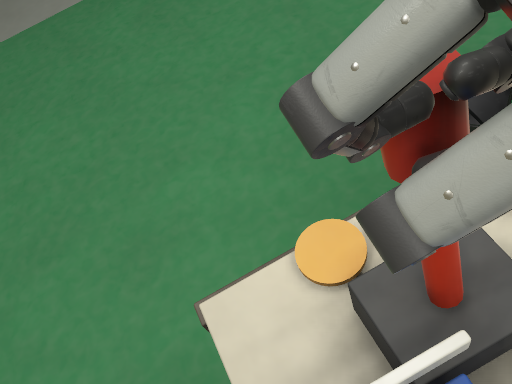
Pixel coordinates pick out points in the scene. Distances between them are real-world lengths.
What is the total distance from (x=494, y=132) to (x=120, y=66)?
216.6 cm

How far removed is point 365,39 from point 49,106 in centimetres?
218.5

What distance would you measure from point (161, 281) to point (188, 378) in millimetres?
306

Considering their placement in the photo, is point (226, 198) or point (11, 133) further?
point (11, 133)

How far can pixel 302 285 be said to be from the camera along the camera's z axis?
0.390 metres

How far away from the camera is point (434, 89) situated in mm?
184

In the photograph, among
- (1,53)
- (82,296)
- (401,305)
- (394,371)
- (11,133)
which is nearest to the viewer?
(394,371)

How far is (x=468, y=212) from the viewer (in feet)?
0.338

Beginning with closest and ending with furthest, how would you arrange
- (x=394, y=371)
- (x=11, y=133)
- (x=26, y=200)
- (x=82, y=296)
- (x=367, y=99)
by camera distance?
(x=367, y=99), (x=394, y=371), (x=82, y=296), (x=26, y=200), (x=11, y=133)

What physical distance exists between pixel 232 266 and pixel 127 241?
38.5 centimetres

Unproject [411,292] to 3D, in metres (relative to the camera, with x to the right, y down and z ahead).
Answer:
(0.103, 0.067, 0.313)

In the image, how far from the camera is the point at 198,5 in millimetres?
2204

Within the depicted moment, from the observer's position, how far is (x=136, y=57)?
2.099 m

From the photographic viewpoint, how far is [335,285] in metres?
0.381

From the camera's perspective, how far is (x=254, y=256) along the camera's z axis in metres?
1.387

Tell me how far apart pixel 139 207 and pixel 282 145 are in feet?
1.734

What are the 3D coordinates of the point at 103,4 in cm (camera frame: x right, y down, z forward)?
(-78.5, -96.6, 243.6)

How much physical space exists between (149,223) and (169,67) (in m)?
0.769

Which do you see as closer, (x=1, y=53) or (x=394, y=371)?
(x=394, y=371)

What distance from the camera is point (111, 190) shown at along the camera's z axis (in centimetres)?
168.4

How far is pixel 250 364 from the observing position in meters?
0.364

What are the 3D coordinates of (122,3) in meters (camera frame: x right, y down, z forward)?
(-0.675, -0.953, 2.392)
